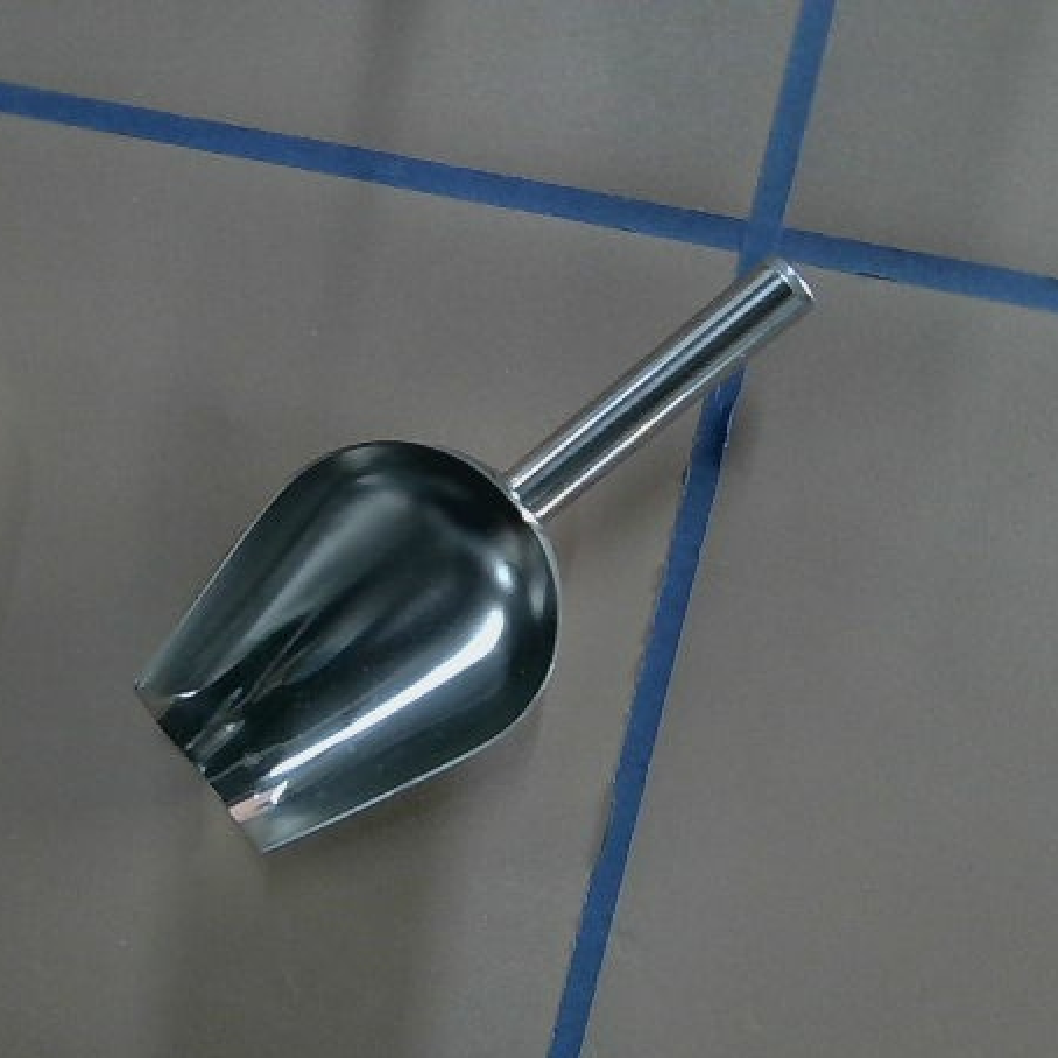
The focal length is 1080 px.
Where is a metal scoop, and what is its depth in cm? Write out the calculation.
Position in the image: (371, 635)
Opposite edges: (196, 766), (803, 283)
Apparent size = sqrt((803 - 196)**2 + (766 - 283)**2) = 776 px
Real size ~ 23.6 cm
Depth = focal length * real size / apparent size = 1080 * 23.6 / 776 = 32.8 cm
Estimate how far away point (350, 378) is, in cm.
35.6
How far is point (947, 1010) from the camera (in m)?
0.340
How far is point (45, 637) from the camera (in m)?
0.373
